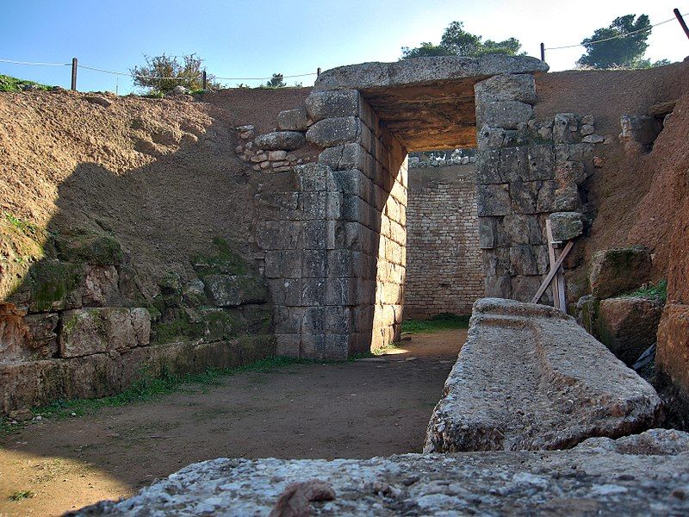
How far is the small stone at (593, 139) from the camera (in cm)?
846.9
